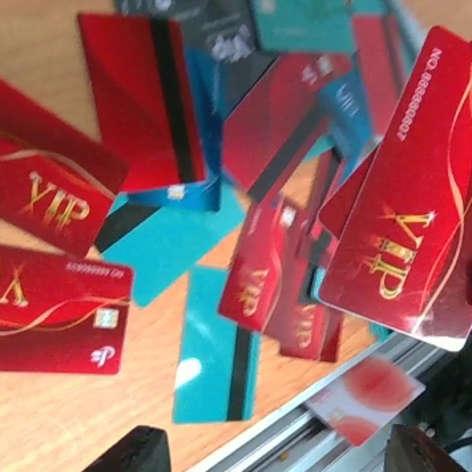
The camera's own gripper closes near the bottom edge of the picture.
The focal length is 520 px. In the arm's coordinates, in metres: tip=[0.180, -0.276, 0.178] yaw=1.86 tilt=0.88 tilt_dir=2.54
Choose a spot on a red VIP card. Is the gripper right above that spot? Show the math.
Red VIP card: at (4, 307)
Where the gripper would land: (6, 363)
Offset right in the image: about -0.001 m
Offset up in the image: about 0.023 m
Image right, in the arm's axes = (cos(yaw), sin(yaw)) = (cos(1.86), sin(1.86)) = (-0.285, 0.958)
Image up, in the arm's axes = (-sin(yaw), cos(yaw)) = (-0.958, -0.285)
Move = offset right * image right + offset up * image up = -0.001 * (-0.285, 0.958) + 0.023 * (-0.958, -0.285) = (-0.022, -0.008) m
New position = tip + move = (0.180, -0.276) + (-0.022, -0.008) = (0.158, -0.284) m
Length of the move = sqrt((-0.022)^2 + (-0.008)^2) = 0.023 m
Lined up (within 0.02 m)? 0.023 >= 0.02, so no
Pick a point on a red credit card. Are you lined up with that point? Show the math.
Red credit card: at (468, 145)
Where the gripper would land: (6, 363)
Offset right in the image: about 0.079 m
Offset up in the image: about 0.075 m
Image right, in the arm's axes = (cos(yaw), sin(yaw)) = (cos(1.86), sin(1.86)) = (-0.285, 0.958)
Image up, in the arm's axes = (-sin(yaw), cos(yaw)) = (-0.958, -0.285)
Move = offset right * image right + offset up * image up = 0.079 * (-0.285, 0.958) + 0.075 * (-0.958, -0.285) = (-0.094, 0.054) m
New position = tip + move = (0.180, -0.276) + (-0.094, 0.054) = (0.086, -0.222) m
Length of the move = sqrt((-0.094)^2 + 0.054^2) = 0.108 m
Lined up (within 0.02 m)? 0.108 >= 0.02, so no
